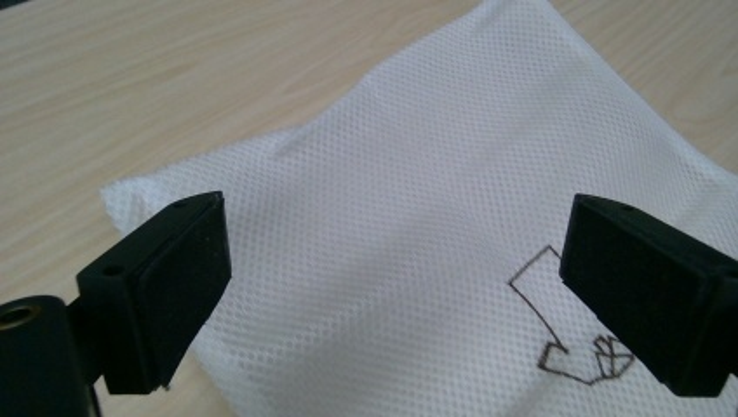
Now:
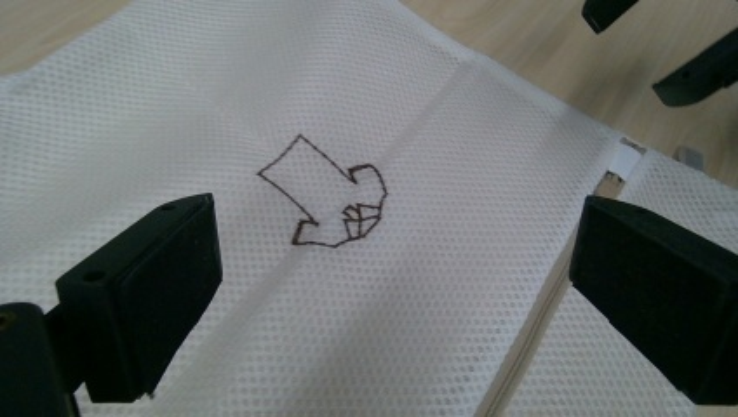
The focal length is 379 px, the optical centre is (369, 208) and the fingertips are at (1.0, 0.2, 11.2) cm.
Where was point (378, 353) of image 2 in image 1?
out of view
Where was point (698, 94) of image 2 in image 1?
out of view
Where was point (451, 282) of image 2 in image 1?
out of view
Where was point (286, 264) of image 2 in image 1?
[535, 391]
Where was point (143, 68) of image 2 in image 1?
[389, 147]
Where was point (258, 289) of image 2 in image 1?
[507, 413]
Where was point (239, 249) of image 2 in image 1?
[486, 363]
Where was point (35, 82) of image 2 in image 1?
[298, 146]
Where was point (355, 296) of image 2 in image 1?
out of view
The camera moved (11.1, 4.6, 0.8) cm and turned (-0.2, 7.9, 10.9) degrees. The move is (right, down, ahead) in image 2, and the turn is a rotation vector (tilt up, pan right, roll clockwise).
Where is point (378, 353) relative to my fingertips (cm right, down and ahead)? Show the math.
Match in image 1: out of view, so can't triangulate
Depth by eye ≈ 17.1 cm
Right of the camera = (x - centre x) × depth / focal length = (378 - 369) × 17.1 / 379 = 0.4 cm
Down from the camera = (y - centre y) × depth / focal length = (353 - 208) × 17.1 / 379 = 6.5 cm
From the fingertips = (right, down, depth) - fingertips = (0.4, 6.5, 17.1) - (1.0, 0.2, 11.2) = (-0.6, 6.3, 5.9) cm
Would closing now pinch that exact spot? no
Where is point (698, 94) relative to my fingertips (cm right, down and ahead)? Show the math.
Match in image 1: out of view, so can't triangulate
Depth by eye ≈ 18.5 cm
Right of the camera ≈ 16.3 cm
Down from the camera ≈ -5.6 cm
From the fingertips = (right, down, depth) - fingertips = (16.3, -5.6, 18.5) - (1.0, 0.2, 11.2) = (15.3, -5.8, 7.3) cm
Would closing now pinch that exact spot? no
